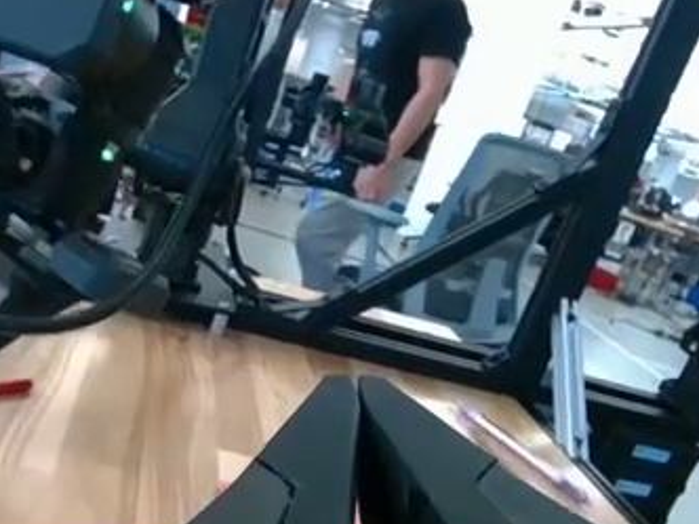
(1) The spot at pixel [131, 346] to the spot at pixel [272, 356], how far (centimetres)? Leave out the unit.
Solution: 12.6
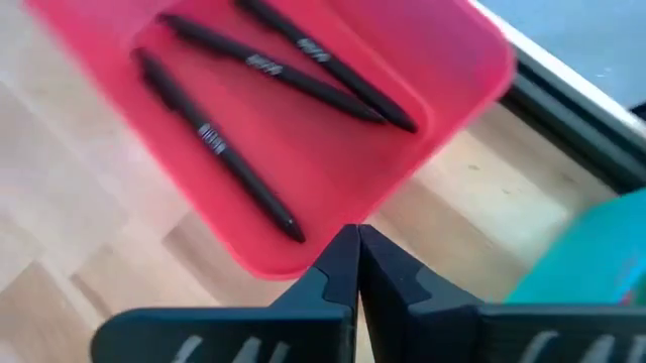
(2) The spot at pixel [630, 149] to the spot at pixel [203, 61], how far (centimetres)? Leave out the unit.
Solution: 23.3
